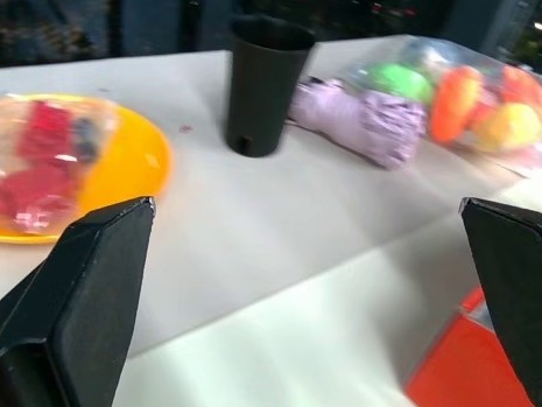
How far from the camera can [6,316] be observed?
6.3 cm

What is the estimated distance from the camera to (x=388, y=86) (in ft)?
1.821

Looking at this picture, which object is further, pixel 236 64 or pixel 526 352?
pixel 236 64

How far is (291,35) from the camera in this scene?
0.431 meters

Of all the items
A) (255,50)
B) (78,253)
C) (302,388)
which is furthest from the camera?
(255,50)

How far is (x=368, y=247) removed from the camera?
385 millimetres

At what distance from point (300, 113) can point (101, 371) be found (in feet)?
1.441

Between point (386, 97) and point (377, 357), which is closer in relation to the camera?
point (377, 357)

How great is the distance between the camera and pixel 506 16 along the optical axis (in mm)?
1061

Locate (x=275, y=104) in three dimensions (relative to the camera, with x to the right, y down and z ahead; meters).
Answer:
(0.004, -0.091, 0.419)

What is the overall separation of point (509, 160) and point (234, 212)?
337 mm

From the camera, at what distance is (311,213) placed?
406 millimetres

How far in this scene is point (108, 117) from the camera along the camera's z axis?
0.406 m

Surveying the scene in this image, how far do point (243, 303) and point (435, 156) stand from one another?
1.061ft

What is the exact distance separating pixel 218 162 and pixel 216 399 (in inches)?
9.18

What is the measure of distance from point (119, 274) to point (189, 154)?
36.4 cm

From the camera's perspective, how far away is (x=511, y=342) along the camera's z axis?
8.5cm

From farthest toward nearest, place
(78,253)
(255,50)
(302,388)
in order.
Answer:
(255,50) > (302,388) > (78,253)

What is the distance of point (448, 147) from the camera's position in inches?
21.68

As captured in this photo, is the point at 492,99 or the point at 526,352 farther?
the point at 492,99

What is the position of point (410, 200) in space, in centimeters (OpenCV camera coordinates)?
(13.8, -0.4, 45.4)

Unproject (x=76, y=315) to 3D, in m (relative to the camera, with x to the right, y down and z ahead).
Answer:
(-0.027, 0.016, 0.065)

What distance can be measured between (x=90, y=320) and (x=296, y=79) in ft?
1.228
